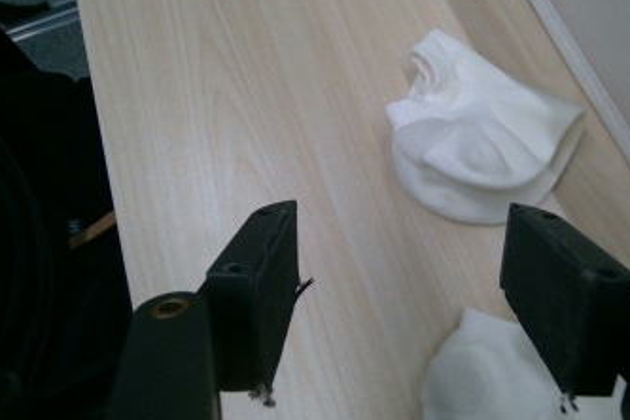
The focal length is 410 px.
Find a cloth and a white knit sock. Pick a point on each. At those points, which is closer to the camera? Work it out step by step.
Cloth: at (487, 133), depth ≈ 19.0 cm
White knit sock: at (490, 386), depth ≈ 15.9 cm
Compare the depths: 15.9 < 19.0
Closer: white knit sock
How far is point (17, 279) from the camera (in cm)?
26.7
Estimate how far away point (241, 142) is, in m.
0.214
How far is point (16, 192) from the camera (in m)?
0.290
